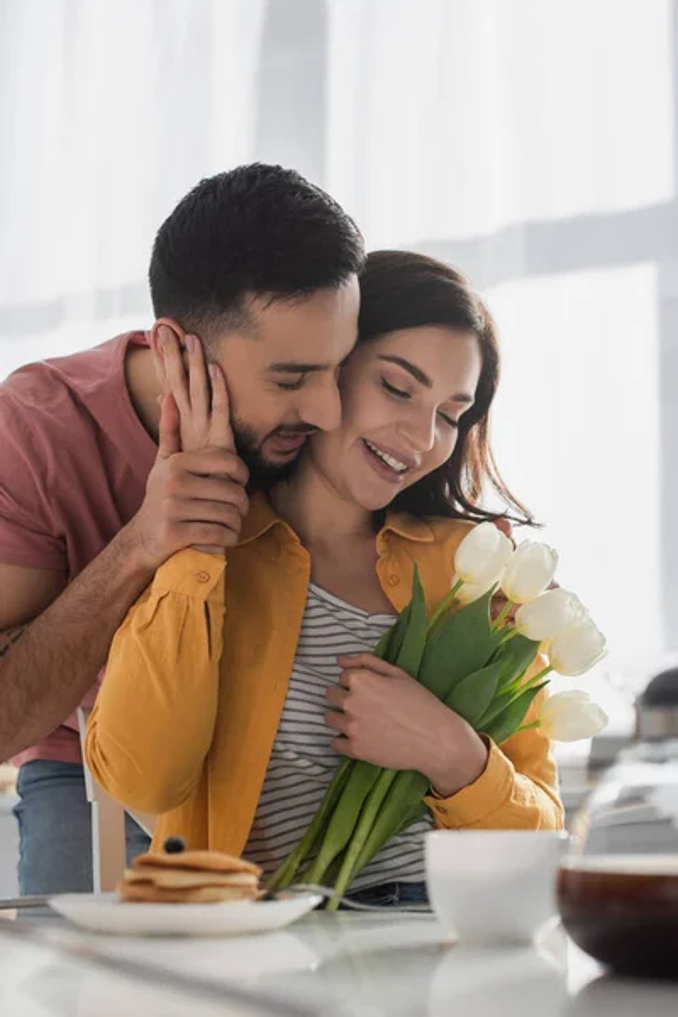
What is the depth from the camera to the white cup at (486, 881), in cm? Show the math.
Edge pixels: (427, 887), (555, 887)
True size across the line of sight ≈ 7.8 cm
Size in the image = 555 − 427 = 128 px
Focal length ≈ 2590 px
Distance = focal length × true size / size in the image = 2590 × 7.8 / 128 = 157.8 cm
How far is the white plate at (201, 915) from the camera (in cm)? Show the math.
Edge pixels: (50, 907), (316, 905)
True size across the line of sight ≈ 16.3 cm
Size in the image = √((316 − 50)² + (907 − 905)²) = 266 px
Distance = focal length × true size / size in the image = 2590 × 16.3 / 266 = 158.7 cm
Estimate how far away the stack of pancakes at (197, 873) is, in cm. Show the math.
Edge pixels: (123, 877), (260, 877)
True size across the line of sight ≈ 8.5 cm
Size in the image = 260 − 123 = 137 px
Distance = focal length × true size / size in the image = 2590 × 8.5 / 137 = 160.7 cm
